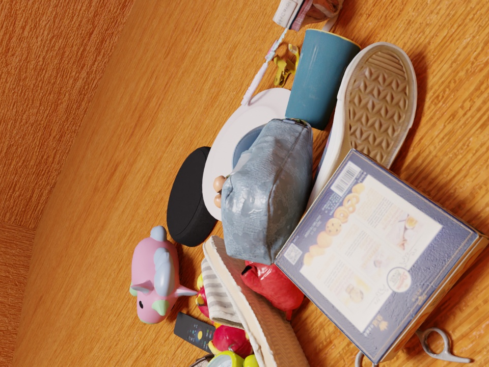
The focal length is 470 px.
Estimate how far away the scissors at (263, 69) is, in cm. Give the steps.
Edge pixels: (284, 29), (243, 105)
Real span across the view ≈ 14.5 cm
Apparent span = √((284 - 243)² + (105 - 29)²) = 86 px
Distance from the camera = focal length · real span / apparent span = 470 · 14.5 / 86 = 79.2 cm
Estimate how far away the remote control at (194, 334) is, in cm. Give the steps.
Edge pixels: (175, 323), (212, 339)
Real span across the view ≈ 6.8 cm
Apparent span = √((212 - 175)² + (339 - 323)²) = 40 px
Distance from the camera = focal length · real span / apparent span = 470 · 6.8 / 40 = 79.9 cm
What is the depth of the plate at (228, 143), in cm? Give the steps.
Edge pixels: (283, 88), (208, 211)
Real span across the view ≈ 23.8 cm
Apparent span = √((283 - 208)² + (211 - 88)²) = 144 px
Distance from the camera = focal length · real span / apparent span = 470 · 23.8 / 144 = 77.7 cm
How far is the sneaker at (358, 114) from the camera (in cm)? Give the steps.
Edge pixels: (397, 46), (308, 207)
Real span across the view ≈ 21.2 cm
Apparent span = √((397 - 308)² + (207 - 46)²) = 184 px
Distance from the camera = focal length · real span / apparent span = 470 · 21.2 / 184 = 54.2 cm
